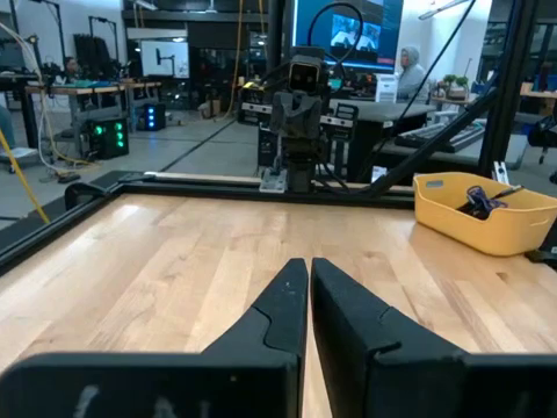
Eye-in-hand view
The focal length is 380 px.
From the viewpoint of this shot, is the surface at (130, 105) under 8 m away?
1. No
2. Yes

2. Yes

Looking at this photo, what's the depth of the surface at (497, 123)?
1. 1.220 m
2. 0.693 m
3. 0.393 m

2. 0.693 m

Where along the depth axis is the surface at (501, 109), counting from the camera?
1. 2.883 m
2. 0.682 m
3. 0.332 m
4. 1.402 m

2. 0.682 m

